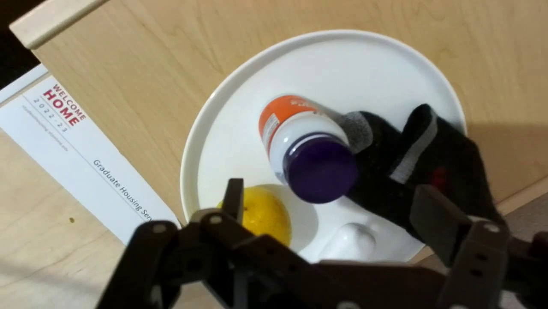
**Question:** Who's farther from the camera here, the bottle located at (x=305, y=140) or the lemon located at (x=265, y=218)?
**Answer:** lemon

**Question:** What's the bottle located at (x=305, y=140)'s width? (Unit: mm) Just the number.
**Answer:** 49

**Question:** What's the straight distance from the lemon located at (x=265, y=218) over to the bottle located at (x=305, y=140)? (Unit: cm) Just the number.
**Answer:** 8.9

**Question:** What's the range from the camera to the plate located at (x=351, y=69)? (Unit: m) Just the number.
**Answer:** 0.260

